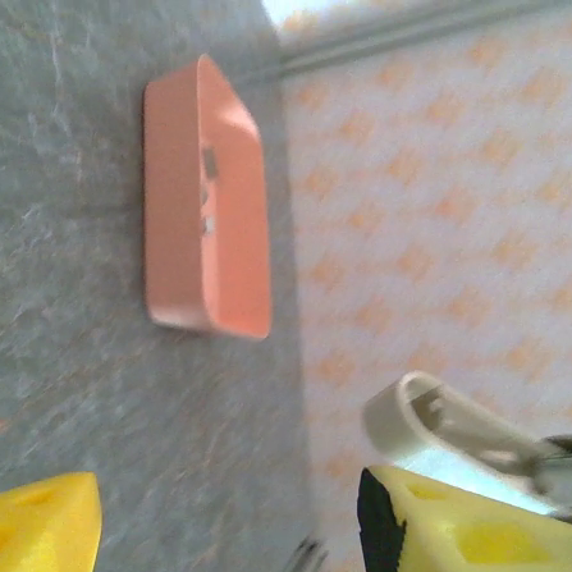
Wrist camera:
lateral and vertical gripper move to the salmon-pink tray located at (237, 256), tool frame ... right: 0.5 cm / down: 7.3 cm
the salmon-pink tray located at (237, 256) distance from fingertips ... 33.7 cm
